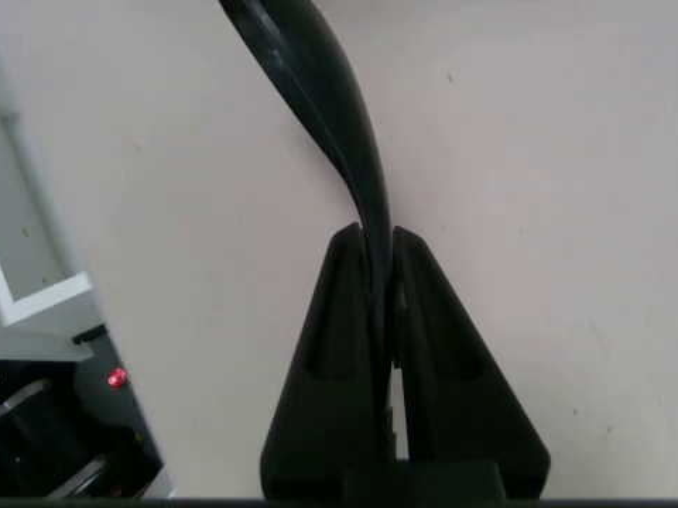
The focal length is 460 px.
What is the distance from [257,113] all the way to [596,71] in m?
0.152

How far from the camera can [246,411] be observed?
0.153m

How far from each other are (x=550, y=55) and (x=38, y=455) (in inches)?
31.94

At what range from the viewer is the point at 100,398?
660mm

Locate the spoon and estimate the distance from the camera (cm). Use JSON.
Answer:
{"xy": [318, 105], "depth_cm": 9.4}

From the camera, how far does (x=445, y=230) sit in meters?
0.176

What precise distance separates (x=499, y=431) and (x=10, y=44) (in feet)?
0.697

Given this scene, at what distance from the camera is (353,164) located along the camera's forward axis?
10.2 centimetres

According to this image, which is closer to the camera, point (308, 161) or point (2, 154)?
point (308, 161)

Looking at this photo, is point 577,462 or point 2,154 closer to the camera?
point 577,462

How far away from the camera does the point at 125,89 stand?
0.576 ft

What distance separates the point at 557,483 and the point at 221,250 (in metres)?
0.144

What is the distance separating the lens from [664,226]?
7.40 inches

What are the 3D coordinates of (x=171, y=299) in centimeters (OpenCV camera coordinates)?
(-5.8, 1.6, 15.8)

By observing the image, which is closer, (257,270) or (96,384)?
(257,270)

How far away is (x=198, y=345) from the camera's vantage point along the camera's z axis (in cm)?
15.6

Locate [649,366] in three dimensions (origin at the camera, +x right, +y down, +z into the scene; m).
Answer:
(0.118, 0.043, 0.173)

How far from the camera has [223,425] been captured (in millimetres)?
151
